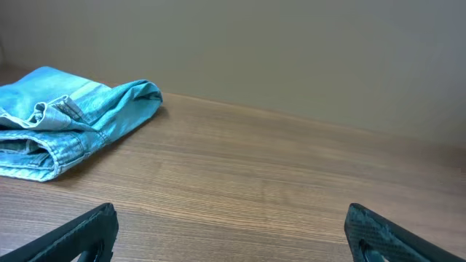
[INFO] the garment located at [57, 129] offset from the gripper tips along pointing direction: 19.8 centimeters
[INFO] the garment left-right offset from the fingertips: 22.5 centimeters left
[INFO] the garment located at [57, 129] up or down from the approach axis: down
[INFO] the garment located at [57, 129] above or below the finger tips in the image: above
